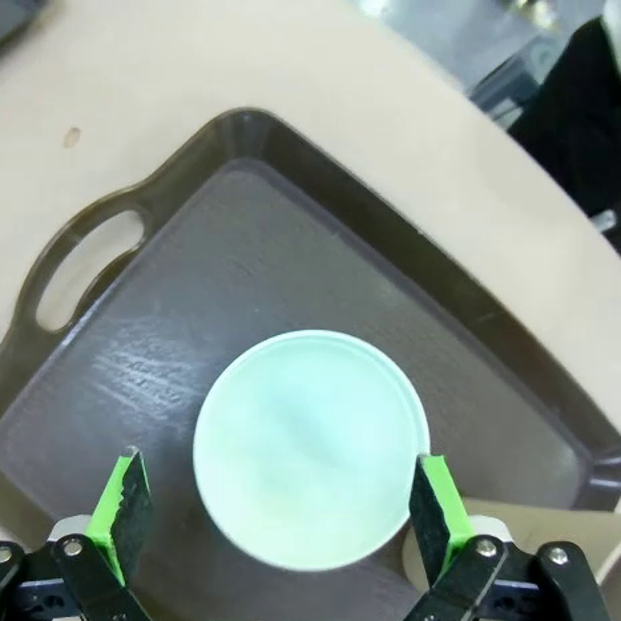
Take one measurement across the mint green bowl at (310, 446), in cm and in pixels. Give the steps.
Actual size: about 11.2 cm
Opposite edges: (271, 564), (346, 334)
Size in pixels = sqrt((346 - 271)^2 + (564 - 334)^2) = 242 px
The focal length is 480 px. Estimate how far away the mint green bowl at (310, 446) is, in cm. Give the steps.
Depth = focal length * actual size / size in pixels = 480 * 11.2 / 242 = 22.2 cm
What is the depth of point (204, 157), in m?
0.276
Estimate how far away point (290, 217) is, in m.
0.291
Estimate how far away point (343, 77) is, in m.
0.317
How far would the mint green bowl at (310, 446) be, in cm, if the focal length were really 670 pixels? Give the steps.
Depth = focal length * actual size / size in pixels = 670 * 11.2 / 242 = 31.0 cm
